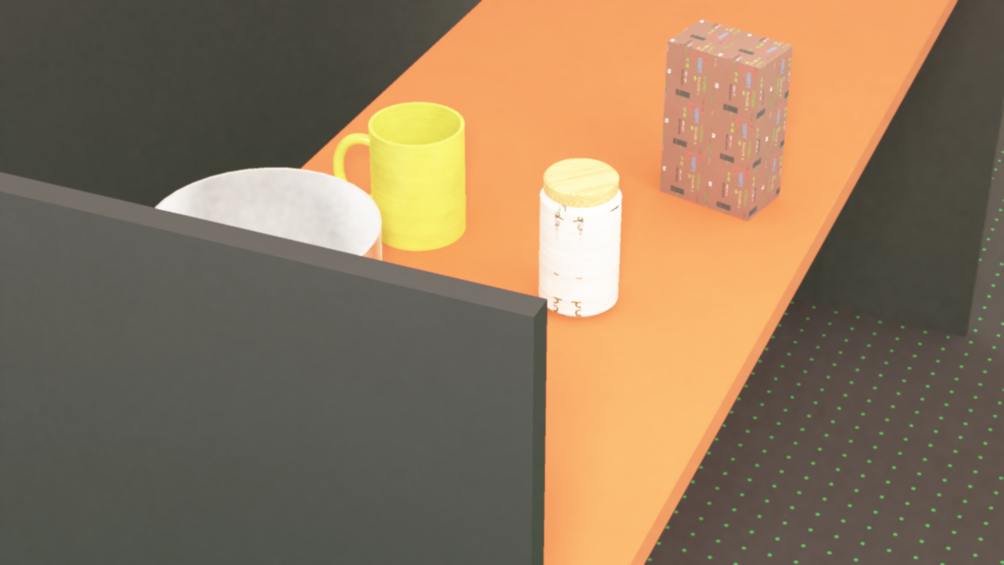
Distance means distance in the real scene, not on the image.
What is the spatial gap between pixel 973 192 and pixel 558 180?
1.58 metres

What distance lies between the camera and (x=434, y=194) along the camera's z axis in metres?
1.74

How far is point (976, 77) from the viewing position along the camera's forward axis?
2929 millimetres

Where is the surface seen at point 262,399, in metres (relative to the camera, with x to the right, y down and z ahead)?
(-0.147, 0.072, 1.147)

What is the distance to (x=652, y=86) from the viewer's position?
205.7 centimetres

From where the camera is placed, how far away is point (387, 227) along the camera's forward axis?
1.76 meters

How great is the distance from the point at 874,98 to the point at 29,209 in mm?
1135

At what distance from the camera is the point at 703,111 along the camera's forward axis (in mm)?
1784

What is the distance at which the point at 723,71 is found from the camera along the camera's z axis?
1749 millimetres

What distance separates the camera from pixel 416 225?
175.1 cm

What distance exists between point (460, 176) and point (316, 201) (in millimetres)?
155

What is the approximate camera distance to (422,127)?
5.882 ft

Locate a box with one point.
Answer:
(725, 118)

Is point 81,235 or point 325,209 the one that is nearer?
point 81,235

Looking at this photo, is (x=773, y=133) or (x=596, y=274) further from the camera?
(x=773, y=133)

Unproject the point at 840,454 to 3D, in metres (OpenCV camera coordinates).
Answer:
(0.522, 0.266, 2.895)

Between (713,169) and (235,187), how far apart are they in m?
0.46

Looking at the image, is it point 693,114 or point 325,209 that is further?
point 693,114

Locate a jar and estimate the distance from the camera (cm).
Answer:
(580, 237), 161.7 cm
